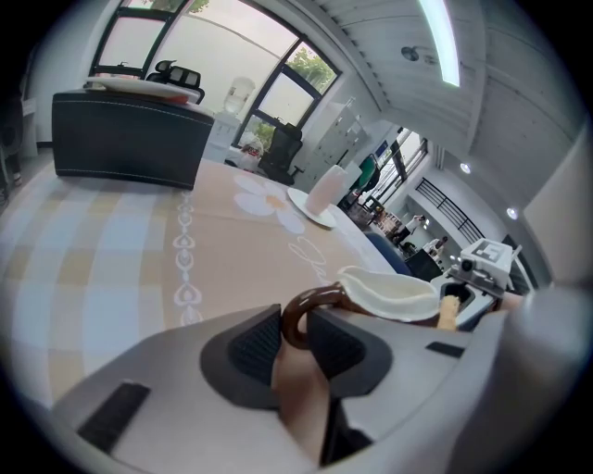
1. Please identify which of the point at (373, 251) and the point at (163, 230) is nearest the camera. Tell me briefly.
The point at (163, 230) is closer to the camera.
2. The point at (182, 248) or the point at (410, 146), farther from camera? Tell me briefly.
The farther one is the point at (410, 146).
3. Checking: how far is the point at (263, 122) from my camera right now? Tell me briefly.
Looks like 188 cm.
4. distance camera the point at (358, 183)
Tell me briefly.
Its depth is about 280 cm.
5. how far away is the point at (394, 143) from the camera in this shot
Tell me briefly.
286 cm or so.
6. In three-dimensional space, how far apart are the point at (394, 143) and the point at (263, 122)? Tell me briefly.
Roughly 341 cm.
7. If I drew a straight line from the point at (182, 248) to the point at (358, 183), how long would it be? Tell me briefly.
About 331 cm, straight-line.
